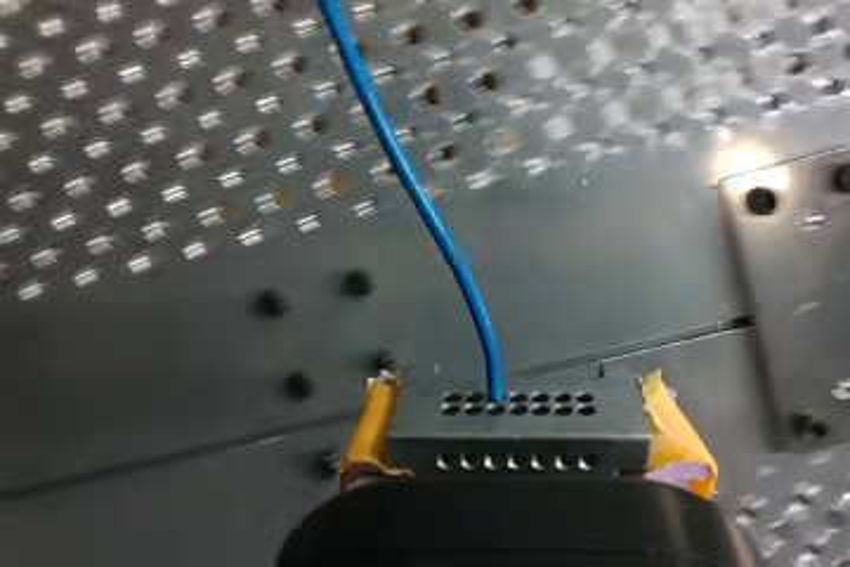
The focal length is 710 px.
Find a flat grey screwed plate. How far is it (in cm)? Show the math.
Pixel: (820, 294)
Edge pixels: (792, 159), (845, 440)
Apparent size = sqrt((845 - 792)**2 + (440 - 159)**2) = 286 px
Actual size ~ 10.0 cm
Distance = focal length * actual size / apparent size = 710 * 10.0 / 286 = 24.8 cm
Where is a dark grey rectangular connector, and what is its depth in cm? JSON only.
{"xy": [520, 416], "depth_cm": 11.4}
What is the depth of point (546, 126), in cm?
23.6
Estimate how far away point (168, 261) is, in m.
0.24
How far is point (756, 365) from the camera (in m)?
0.25
